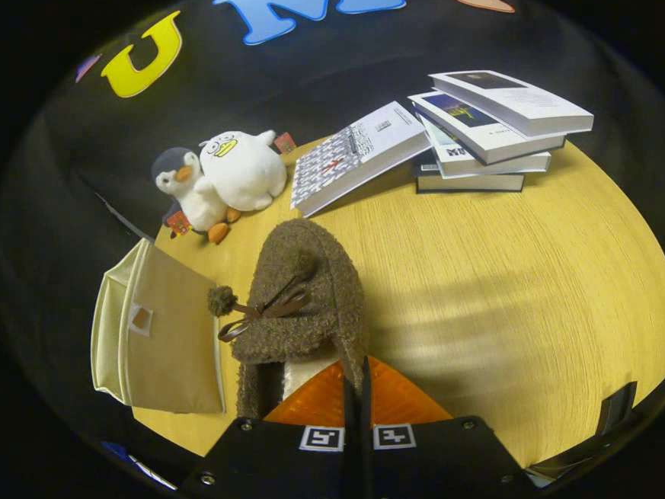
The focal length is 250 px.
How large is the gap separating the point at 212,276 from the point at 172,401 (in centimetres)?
29.3

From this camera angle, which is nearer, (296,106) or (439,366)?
(439,366)

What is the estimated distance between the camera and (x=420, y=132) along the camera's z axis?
28.3 cm

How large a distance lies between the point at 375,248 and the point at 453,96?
1.141 ft

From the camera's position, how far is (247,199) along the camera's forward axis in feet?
1.493

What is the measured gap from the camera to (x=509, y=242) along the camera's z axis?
9.83 inches

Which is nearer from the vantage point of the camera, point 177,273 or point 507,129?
point 507,129

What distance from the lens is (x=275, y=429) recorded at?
0.212ft

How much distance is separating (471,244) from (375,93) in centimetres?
44.3

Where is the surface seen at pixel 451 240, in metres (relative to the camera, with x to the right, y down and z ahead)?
(0.147, -0.015, 0.287)

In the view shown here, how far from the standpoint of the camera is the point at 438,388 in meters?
0.203

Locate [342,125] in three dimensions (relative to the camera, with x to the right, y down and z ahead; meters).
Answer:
(0.016, -0.348, 0.540)

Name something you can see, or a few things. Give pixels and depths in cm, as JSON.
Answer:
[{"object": "grey penguin", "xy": [187, 188], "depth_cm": 41.4}, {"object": "tan fabric storage box", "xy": [167, 345], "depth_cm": 25.0}, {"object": "white duck", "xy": [244, 169], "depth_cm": 41.7}, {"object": "brown fuzzy shoe", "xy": [301, 299], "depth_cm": 14.9}, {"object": "book", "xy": [355, 158], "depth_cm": 34.6}, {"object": "wooden table", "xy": [510, 299], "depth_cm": 21.8}]

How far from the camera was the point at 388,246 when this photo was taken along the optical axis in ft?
1.051

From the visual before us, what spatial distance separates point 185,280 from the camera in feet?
1.111

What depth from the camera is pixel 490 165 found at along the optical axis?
256 millimetres

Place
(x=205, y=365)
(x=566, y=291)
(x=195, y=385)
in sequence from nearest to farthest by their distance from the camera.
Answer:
1. (x=566, y=291)
2. (x=195, y=385)
3. (x=205, y=365)

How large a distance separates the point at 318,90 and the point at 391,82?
16.2cm
